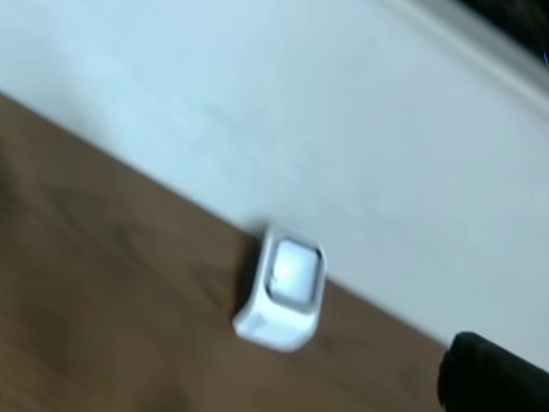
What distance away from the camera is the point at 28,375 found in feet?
1.491

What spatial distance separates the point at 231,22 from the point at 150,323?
0.335m

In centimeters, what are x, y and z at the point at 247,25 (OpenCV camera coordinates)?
(-2.8, -18.1, 50.3)

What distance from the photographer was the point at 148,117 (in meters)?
0.599

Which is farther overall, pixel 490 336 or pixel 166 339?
pixel 490 336

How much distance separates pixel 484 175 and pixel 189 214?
1.162 feet

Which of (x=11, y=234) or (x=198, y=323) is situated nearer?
(x=11, y=234)

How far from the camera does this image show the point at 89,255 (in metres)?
0.555

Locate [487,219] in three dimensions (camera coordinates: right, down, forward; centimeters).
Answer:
(24.9, 1.5, 64.7)

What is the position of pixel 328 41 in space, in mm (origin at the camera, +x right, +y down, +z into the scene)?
(51, -163, 507)

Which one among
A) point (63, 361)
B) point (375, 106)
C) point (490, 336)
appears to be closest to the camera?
point (63, 361)

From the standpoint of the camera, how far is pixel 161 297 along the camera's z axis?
584mm

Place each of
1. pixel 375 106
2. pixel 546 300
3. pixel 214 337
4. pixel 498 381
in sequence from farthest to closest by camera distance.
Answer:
1. pixel 546 300
2. pixel 214 337
3. pixel 375 106
4. pixel 498 381

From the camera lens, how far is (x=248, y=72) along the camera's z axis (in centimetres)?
54.0

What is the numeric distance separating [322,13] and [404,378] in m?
0.513

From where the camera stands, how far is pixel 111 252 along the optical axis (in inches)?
22.60

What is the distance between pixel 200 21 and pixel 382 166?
266 millimetres

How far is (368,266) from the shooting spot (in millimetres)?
739

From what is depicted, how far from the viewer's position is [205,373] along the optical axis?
1.858 feet

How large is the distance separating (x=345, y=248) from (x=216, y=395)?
10.66 inches

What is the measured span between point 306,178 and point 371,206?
0.295 feet

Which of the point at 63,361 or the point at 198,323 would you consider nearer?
the point at 63,361

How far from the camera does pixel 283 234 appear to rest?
2.048ft
